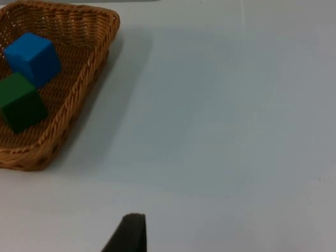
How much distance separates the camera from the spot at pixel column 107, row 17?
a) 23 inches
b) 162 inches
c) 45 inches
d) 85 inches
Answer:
a
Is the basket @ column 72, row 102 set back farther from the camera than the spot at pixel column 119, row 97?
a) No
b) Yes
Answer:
a
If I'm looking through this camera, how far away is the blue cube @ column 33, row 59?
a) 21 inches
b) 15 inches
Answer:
a
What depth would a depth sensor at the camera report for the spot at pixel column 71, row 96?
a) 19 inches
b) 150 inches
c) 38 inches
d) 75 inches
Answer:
a
